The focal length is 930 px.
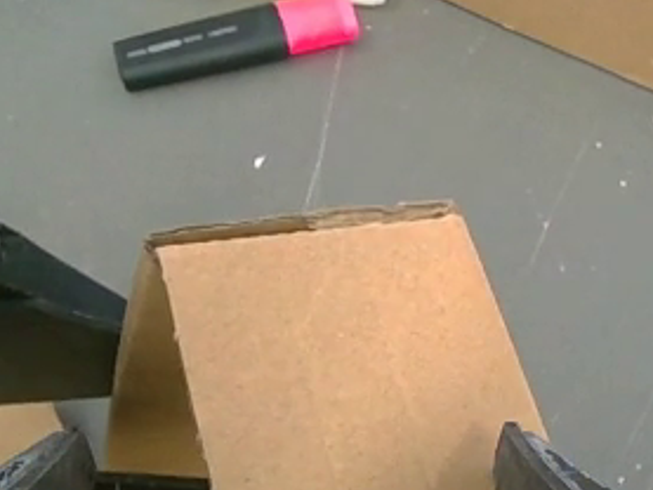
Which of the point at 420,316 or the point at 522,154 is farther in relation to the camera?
the point at 522,154

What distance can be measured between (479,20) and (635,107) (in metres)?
0.082

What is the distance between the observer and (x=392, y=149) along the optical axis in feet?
1.314

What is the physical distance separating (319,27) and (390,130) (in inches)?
2.17

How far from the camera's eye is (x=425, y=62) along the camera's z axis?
0.425 m

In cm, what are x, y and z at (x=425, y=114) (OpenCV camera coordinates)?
(4.3, -5.6, 41.1)

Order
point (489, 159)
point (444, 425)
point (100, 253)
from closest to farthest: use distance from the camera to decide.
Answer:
1. point (444, 425)
2. point (100, 253)
3. point (489, 159)

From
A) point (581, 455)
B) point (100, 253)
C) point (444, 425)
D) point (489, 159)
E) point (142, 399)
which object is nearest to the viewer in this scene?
point (444, 425)

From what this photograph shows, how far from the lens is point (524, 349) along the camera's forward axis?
1.179ft

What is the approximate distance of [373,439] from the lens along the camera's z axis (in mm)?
156

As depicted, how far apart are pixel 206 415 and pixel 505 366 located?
0.055 meters

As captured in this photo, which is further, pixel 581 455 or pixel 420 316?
pixel 581 455

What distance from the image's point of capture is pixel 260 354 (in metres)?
0.158

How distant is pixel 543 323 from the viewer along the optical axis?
0.365 m

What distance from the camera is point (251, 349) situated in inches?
6.24

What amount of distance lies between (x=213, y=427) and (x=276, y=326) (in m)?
0.021

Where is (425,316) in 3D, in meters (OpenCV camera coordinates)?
(0.018, 0.013, 0.169)

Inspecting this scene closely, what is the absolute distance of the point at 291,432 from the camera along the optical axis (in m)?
0.154

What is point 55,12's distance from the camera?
0.423 metres

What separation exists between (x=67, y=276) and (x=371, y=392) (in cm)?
8.5

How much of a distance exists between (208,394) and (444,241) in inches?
2.14

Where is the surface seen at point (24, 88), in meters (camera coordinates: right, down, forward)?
(-0.130, -0.067, 0.402)

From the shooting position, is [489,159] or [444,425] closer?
[444,425]
